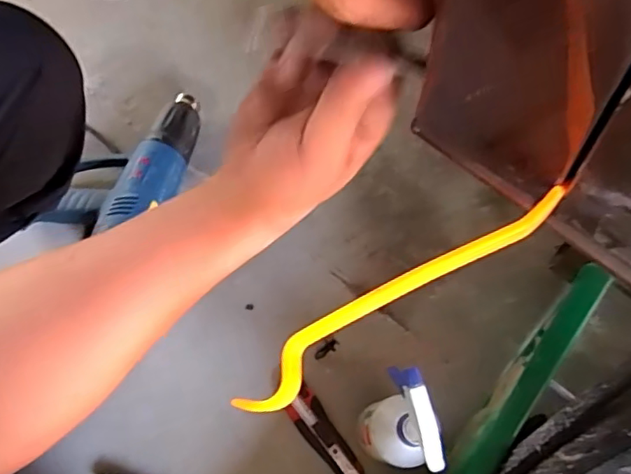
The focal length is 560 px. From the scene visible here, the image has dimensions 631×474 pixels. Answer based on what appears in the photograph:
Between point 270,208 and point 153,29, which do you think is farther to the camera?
point 153,29

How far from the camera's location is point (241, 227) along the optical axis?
0.354 meters

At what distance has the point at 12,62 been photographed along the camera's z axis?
463mm

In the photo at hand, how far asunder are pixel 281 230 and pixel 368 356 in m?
0.390

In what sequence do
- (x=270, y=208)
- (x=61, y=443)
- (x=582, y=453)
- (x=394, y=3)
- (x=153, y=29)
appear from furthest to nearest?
(x=153, y=29)
(x=61, y=443)
(x=582, y=453)
(x=270, y=208)
(x=394, y=3)

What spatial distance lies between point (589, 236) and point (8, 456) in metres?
0.338

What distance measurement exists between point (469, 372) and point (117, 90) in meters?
0.636

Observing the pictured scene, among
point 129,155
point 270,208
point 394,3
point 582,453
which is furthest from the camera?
point 129,155

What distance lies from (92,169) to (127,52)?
0.207 m

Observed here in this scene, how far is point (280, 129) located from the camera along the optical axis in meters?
0.347

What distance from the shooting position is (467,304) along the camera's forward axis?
29.13 inches

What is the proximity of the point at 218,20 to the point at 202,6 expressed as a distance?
0.042 meters

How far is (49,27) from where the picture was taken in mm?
518

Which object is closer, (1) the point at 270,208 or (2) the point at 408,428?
(1) the point at 270,208

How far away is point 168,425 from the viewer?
65.3 cm

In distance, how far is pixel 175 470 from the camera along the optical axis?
630 mm

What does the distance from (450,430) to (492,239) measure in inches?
18.59

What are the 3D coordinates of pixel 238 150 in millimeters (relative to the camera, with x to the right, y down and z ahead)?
(-51, -54, 366)

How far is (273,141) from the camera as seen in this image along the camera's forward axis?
0.348 metres

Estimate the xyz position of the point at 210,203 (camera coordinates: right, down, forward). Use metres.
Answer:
(-0.069, -0.021, 0.359)

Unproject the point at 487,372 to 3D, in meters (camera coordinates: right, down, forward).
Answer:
(0.215, 0.173, 0.703)

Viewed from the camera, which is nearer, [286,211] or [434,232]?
[286,211]

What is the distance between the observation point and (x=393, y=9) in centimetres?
27.8
